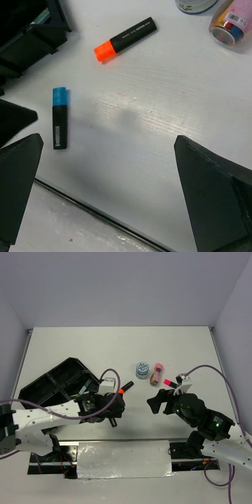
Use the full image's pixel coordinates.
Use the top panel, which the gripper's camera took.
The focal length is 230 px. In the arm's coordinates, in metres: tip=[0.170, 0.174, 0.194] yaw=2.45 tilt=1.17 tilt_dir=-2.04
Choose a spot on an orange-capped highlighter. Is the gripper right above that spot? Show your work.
Orange-capped highlighter: pixel (124, 39)
Spot straight below the gripper: (174, 155)
Error right in the image ≈ -0.063 m
Error up in the image ≈ 0.176 m
Image right, in the arm's axes = (cos(yaw), sin(yaw)) = (cos(2.45), sin(2.45)) = (-0.770, 0.638)
Image up, in the arm's axes = (-sin(yaw), cos(yaw)) = (-0.638, -0.770)
Move = error right · image right + error up · image up = -0.063 · (-0.770, 0.638) + 0.176 · (-0.638, -0.770) = (-0.064, -0.176) m
Goal = tip + move = (0.170, 0.174) + (-0.064, -0.176) = (0.106, -0.002) m
Length of the move = √((-0.064)² + (-0.176)²) = 0.187 m
Lined up (within 0.02 m)? 0.187 ≥ 0.02, so no
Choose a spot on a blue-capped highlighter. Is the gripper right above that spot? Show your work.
Blue-capped highlighter: pixel (59, 117)
Spot straight below the gripper: (174, 155)
Error right in the image ≈ -0.182 m
Error up in the image ≈ 0.063 m
Image right, in the arm's axes = (cos(yaw), sin(yaw)) = (cos(2.45), sin(2.45)) = (-0.770, 0.638)
Image up, in the arm's axes = (-sin(yaw), cos(yaw)) = (-0.638, -0.770)
Move = error right · image right + error up · image up = -0.182 · (-0.770, 0.638) + 0.063 · (-0.638, -0.770) = (0.100, -0.165) m
Goal = tip + move = (0.170, 0.174) + (0.100, -0.165) = (0.270, 0.009) m
Length of the move = √(0.100² + (-0.165)²) = 0.193 m
Lined up (within 0.02 m)? 0.193 ≥ 0.02, so no
